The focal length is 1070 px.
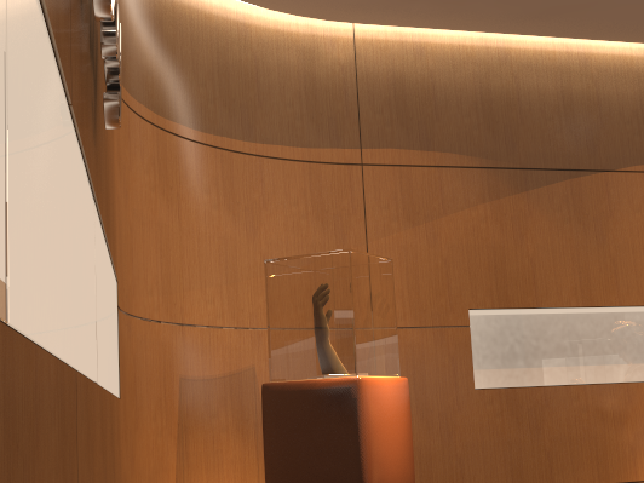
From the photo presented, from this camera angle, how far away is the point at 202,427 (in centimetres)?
459

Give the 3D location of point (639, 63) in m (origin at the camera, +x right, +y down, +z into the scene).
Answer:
(1.80, -1.01, 6.13)

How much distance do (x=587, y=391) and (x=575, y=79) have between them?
5.60ft

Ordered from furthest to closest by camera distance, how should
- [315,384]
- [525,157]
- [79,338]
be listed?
[525,157]
[315,384]
[79,338]

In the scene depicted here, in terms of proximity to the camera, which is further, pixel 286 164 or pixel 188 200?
pixel 286 164

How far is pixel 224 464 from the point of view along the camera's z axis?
469 centimetres

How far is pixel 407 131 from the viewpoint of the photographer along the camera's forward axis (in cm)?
556

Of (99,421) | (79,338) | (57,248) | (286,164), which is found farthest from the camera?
(286,164)

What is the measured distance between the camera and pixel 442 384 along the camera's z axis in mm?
5393

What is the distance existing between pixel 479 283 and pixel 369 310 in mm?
1380

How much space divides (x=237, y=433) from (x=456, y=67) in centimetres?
229

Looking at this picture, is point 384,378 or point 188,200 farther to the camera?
point 188,200

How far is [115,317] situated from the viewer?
352 centimetres

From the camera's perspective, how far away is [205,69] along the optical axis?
494cm

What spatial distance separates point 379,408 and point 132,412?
96 centimetres

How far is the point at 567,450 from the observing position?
5.56 metres

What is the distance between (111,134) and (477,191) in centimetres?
261

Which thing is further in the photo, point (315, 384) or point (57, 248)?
point (315, 384)

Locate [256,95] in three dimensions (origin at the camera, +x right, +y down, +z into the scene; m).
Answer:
(-0.32, -0.71, 5.19)

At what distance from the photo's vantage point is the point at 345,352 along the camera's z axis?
13.8 feet

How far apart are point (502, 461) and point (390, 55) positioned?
7.08 feet

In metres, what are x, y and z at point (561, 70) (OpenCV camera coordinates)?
(1.31, -0.94, 5.94)

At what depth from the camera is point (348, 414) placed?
4.11 metres
